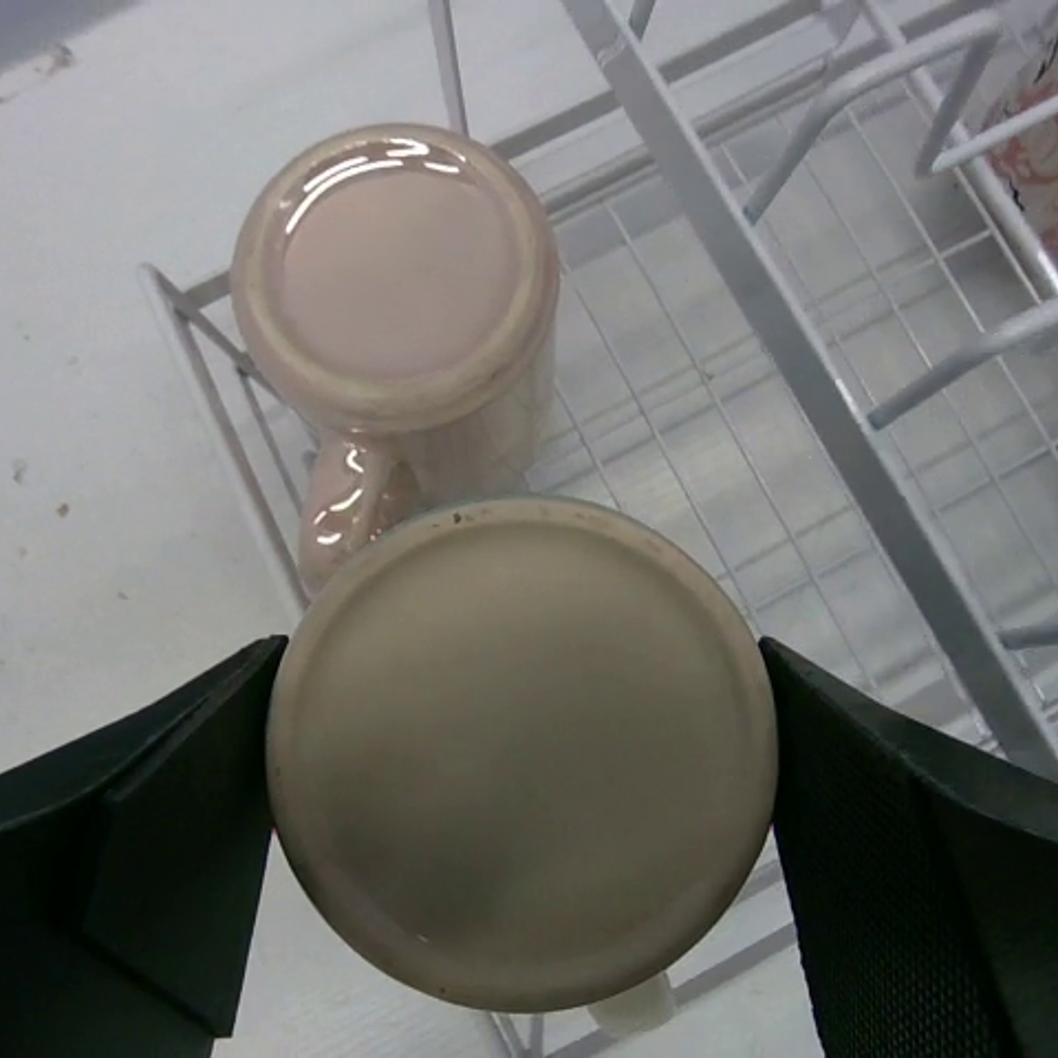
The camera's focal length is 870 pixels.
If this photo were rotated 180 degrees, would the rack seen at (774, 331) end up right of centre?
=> No
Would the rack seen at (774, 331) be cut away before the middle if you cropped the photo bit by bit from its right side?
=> Yes
